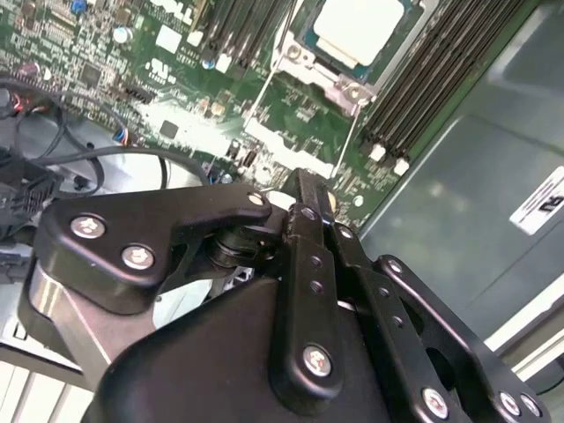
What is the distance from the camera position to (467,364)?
91mm

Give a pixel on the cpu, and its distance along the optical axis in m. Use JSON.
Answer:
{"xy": [361, 26], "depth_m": 0.210}

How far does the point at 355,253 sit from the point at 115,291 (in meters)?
0.08

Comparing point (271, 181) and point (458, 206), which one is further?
point (271, 181)

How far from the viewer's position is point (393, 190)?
26.7cm

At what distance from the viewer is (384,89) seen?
233 mm

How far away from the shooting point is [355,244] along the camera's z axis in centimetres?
12.6

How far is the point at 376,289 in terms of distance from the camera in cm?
9.5

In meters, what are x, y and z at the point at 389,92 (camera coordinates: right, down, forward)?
(0.073, -0.079, 0.234)

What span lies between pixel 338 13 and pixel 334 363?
0.675 ft

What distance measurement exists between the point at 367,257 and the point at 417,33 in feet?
0.56

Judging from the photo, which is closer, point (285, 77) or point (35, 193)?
point (35, 193)

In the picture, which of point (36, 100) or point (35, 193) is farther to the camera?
point (36, 100)

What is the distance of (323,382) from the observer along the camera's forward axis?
0.06 metres

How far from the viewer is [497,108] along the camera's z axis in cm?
20.6

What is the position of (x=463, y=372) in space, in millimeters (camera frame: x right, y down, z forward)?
(48, 43, 91)

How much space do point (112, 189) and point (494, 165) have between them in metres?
0.27

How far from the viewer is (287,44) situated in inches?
8.59
